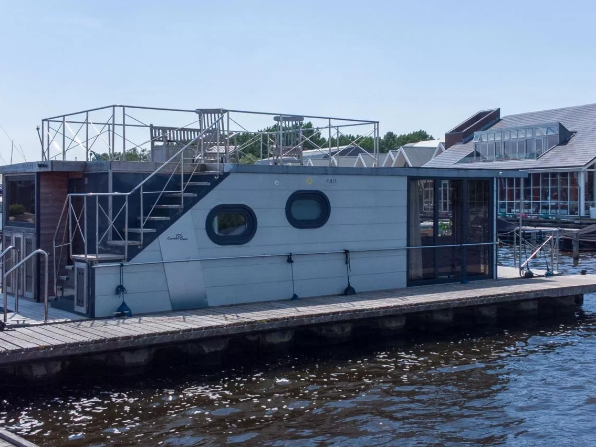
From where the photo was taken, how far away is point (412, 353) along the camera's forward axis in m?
14.0

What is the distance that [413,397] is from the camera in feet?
37.3

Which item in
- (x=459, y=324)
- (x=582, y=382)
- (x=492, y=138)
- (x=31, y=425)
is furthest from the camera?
(x=492, y=138)

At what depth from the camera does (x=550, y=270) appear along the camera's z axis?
61.6 feet

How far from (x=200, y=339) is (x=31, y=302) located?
403cm

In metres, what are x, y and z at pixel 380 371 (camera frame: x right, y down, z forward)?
(1.39, 2.49, 12.74)

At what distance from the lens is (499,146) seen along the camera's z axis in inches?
2181

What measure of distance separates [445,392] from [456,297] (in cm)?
339

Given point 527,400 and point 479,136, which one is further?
point 479,136

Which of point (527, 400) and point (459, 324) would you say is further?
point (459, 324)

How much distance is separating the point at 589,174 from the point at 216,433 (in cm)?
4313

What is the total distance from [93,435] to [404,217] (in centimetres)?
829

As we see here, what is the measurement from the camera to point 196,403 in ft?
36.1

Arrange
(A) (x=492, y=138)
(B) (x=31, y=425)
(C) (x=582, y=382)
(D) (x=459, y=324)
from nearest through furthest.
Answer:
1. (B) (x=31, y=425)
2. (C) (x=582, y=382)
3. (D) (x=459, y=324)
4. (A) (x=492, y=138)

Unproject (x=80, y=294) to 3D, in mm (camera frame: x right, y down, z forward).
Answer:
(-3633, 1185, 12937)

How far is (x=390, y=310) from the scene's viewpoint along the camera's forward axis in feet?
45.1

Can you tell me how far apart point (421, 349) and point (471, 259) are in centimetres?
348

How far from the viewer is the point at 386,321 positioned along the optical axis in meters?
14.4

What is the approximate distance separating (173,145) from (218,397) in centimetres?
571

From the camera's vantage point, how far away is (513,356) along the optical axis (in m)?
13.9

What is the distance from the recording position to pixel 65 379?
37.2 feet

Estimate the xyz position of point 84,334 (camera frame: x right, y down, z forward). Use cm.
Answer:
(-310, 162, 1129)
